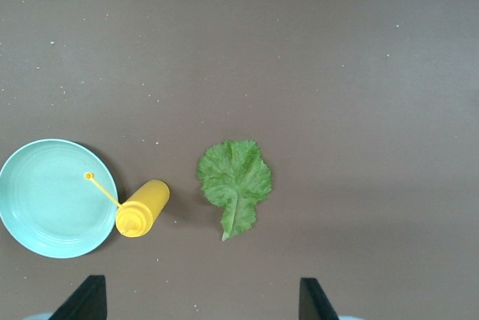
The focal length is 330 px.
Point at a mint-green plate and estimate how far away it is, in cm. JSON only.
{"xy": [51, 210], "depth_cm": 55.2}
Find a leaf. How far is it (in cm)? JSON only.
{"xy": [234, 174], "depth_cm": 53.8}
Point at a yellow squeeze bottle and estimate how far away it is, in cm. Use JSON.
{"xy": [137, 215], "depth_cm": 40.4}
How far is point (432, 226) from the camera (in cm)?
56.2
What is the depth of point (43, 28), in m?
0.52
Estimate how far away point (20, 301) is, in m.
0.59
